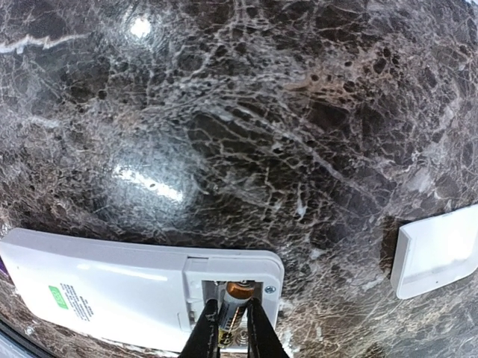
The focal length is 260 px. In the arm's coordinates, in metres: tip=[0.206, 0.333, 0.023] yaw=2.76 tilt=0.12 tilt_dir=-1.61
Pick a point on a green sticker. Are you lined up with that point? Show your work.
Green sticker: at (57, 294)
Going straight down, the gripper lands at: (234, 291)
Error right in the image ≈ -0.082 m
Error up in the image ≈ 0.000 m
Image right, in the arm's axes = (cos(yaw), sin(yaw)) = (cos(2.76), sin(2.76)) = (-0.928, 0.372)
Image up, in the arm's axes = (-sin(yaw), cos(yaw)) = (-0.372, -0.928)
Move = error right × image right + error up × image up = -0.082 × (-0.928, 0.372) + 0.000 × (-0.372, -0.928) = (0.076, -0.031) m
Goal = tip + move = (0.206, 0.333) + (0.076, -0.031) = (0.282, 0.302) m
Distance to move = √(0.076² + (-0.031)²) = 0.082 m
Lined up (within 0.02 m)? 0.082 ≥ 0.02, so no
